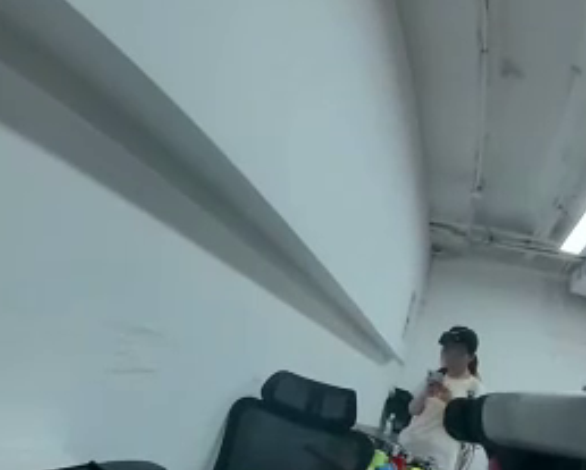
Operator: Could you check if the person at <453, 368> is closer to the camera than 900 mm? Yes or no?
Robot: no
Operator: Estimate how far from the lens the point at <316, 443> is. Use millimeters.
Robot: 959 mm
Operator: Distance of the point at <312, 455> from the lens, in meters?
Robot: 0.928 m
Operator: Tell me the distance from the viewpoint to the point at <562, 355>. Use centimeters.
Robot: 349.5 cm
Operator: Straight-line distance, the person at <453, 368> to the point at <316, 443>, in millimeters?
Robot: 976 mm
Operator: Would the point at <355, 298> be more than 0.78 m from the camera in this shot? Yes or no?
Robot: yes
